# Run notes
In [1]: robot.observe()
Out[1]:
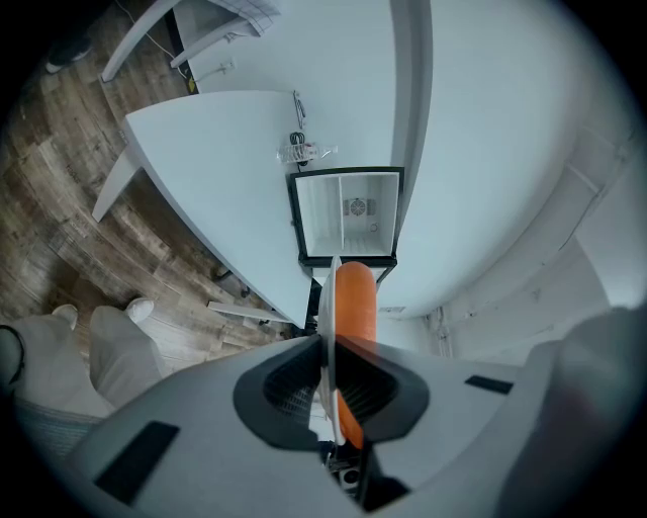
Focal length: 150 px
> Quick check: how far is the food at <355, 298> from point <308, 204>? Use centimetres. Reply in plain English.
The food at <355, 298> and point <308, 204> sit about 73 centimetres from each other.
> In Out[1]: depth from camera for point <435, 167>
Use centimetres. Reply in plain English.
The camera sees point <435, 167> at a depth of 82 centimetres.
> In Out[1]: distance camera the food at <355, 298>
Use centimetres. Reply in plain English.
The food at <355, 298> appears at a camera distance of 13 centimetres.
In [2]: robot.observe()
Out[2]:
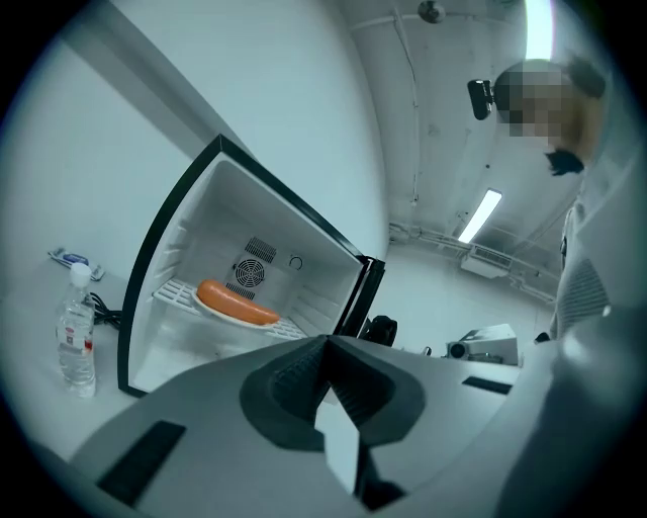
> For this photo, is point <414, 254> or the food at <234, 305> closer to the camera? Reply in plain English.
Of point <414, 254> and the food at <234, 305>, the one in front from the camera's view is the food at <234, 305>.
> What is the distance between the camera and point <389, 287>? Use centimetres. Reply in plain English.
By my estimate, point <389, 287> is 362 centimetres from the camera.
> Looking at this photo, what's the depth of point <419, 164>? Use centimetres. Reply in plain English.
Looking through the camera, point <419, 164> is about 185 centimetres away.
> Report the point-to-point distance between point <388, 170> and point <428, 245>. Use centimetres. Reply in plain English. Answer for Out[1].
Between point <388, 170> and point <428, 245>, the distance is 129 centimetres.
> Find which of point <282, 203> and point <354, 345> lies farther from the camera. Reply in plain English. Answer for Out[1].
From the camera's viewpoint, the farther of point <282, 203> and point <354, 345> is point <282, 203>.
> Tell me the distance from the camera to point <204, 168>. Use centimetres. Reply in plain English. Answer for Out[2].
Looking through the camera, point <204, 168> is about 17 centimetres away.
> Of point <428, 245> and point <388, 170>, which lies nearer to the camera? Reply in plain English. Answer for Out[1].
Of the two, point <428, 245> and point <388, 170>, the one nearest the camera is point <388, 170>.
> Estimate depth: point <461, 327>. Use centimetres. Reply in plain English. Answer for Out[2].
The camera depth at point <461, 327> is 262 centimetres.
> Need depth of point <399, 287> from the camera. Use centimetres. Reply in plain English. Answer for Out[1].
Looking through the camera, point <399, 287> is about 228 centimetres away.
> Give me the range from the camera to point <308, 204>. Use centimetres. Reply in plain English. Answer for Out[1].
The distance between the lens and point <308, 204> is 77 centimetres.
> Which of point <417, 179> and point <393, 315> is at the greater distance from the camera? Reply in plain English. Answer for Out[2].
In terms of distance to the camera, between point <417, 179> and point <393, 315> the larger belongs to point <393, 315>.
